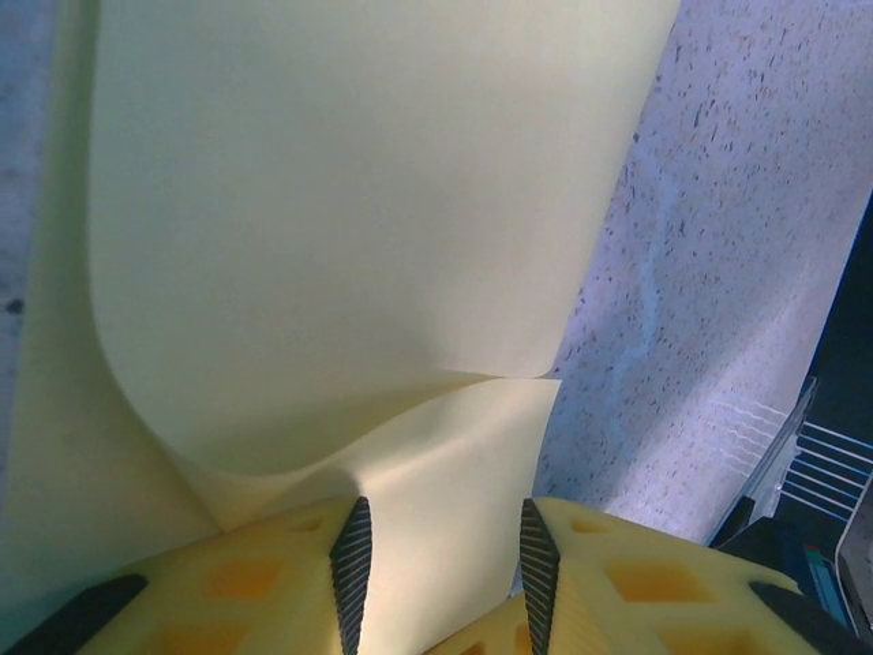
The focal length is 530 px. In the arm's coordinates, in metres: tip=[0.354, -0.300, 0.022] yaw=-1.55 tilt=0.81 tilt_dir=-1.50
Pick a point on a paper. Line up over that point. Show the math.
Paper: pixel (356, 205)
Where the gripper would land: (400, 490)
Error right in the image: about -0.005 m
Error up in the image: about 0.054 m
Image right, in the arm's axes = (cos(yaw), sin(yaw)) = (cos(-1.55), sin(-1.55)) = (0.021, -1.000)
Image up, in the arm's axes = (-sin(yaw), cos(yaw)) = (1.000, 0.021)
Move = error right * image right + error up * image up = -0.005 * (0.021, -1.000) + 0.054 * (1.000, 0.021) = (0.054, 0.006) m
New position = tip + move = (0.354, -0.300) + (0.054, 0.006) = (0.408, -0.294) m
Distance to move = sqrt(0.054^2 + 0.006^2) = 0.054 m
Lined up to begin with (within 0.02 m)? 0.054 >= 0.02, so no
